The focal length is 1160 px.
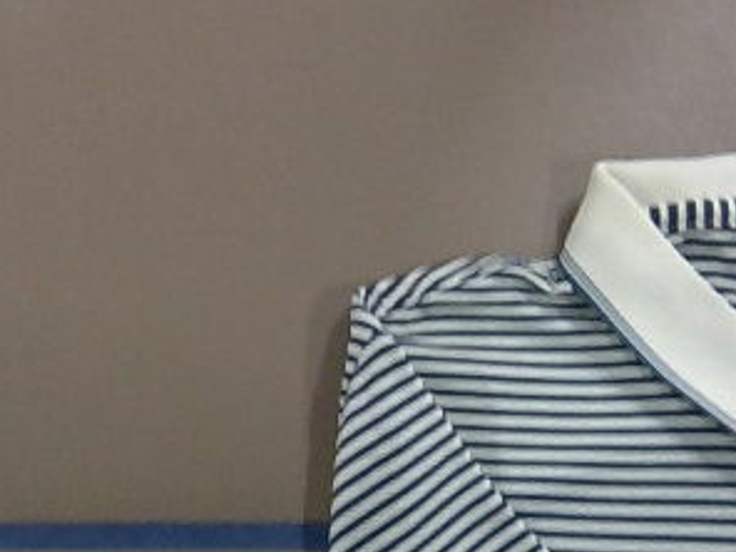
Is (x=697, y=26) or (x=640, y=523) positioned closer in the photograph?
(x=640, y=523)

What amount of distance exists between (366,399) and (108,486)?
99 mm

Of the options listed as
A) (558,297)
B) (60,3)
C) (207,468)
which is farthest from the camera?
(60,3)

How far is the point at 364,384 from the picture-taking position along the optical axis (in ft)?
1.40

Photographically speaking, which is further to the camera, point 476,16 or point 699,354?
point 476,16

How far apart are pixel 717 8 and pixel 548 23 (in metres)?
0.07

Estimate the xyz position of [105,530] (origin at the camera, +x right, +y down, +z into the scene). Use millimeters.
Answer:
(-93, 90, 401)

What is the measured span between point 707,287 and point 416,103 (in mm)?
132

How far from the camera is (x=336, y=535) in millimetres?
406

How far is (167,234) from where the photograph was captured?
442 millimetres

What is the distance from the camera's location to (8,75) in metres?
0.46

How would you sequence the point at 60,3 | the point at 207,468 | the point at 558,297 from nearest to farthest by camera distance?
the point at 207,468 → the point at 558,297 → the point at 60,3

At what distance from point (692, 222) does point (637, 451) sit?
0.300 ft

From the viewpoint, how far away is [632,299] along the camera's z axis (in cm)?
43.5

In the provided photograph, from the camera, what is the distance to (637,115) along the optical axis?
1.564 ft

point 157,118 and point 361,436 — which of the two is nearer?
point 361,436

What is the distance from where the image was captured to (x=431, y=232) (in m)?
0.45

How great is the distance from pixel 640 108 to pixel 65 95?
0.23 m

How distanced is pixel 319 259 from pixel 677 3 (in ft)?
0.61

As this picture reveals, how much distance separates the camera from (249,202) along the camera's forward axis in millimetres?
449

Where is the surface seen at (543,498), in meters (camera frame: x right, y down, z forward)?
(0.063, 0.080, 0.417)

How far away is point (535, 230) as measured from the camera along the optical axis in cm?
45.7

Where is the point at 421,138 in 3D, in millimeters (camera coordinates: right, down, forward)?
(21, -54, 465)
